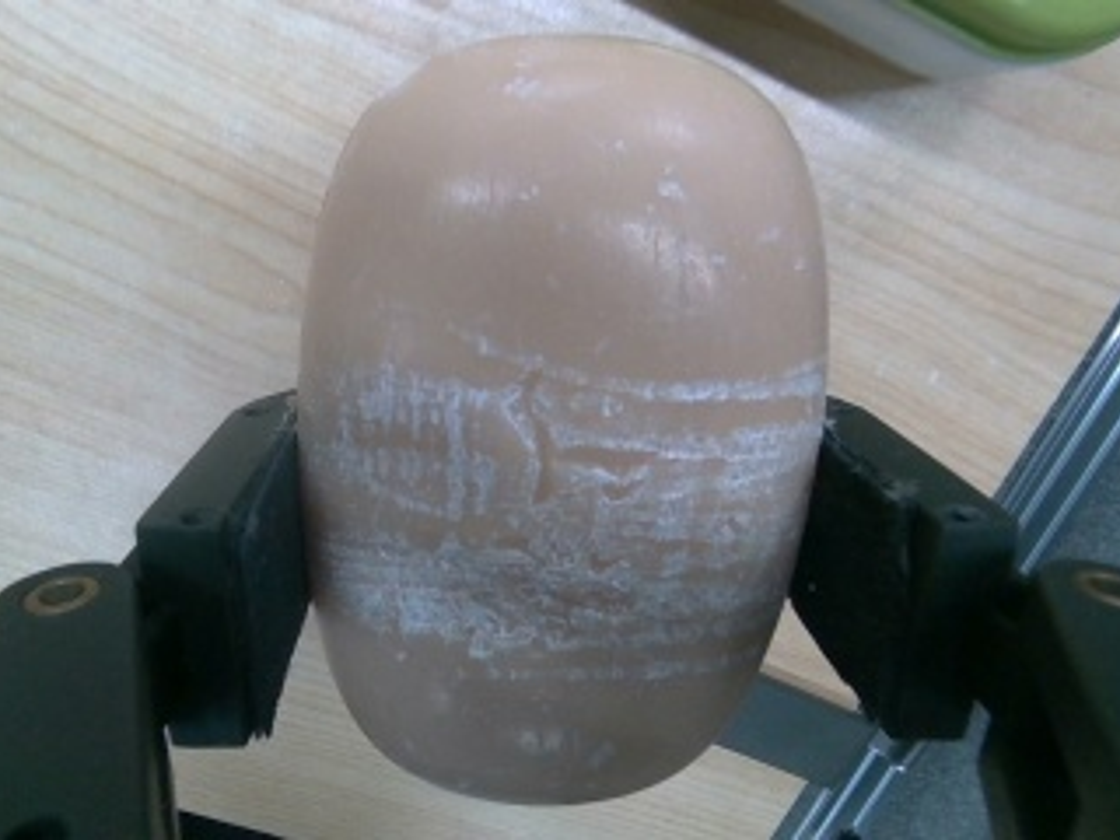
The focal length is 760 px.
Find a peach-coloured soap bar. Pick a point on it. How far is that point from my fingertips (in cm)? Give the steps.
Where the fingertips would meet: at (559, 463), depth ≈ 11.2 cm
Peach-coloured soap bar: at (558, 400), depth ≈ 6.9 cm
Ahead = object depth - fingertip depth = 6.9 - 11.2 = -4.3 cm
Right of the fingertips ≈ -0.4 cm
Down from the fingertips ≈ -0.8 cm
Total distance = sqrt(ahead^2 + right^2 + down^2) = sqrt((-4.3)^2 + (-0.4)^2 + (-0.8)^2) = 4.4 cm
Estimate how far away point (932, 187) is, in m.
0.144
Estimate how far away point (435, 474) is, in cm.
7.2
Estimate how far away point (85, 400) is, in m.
0.149
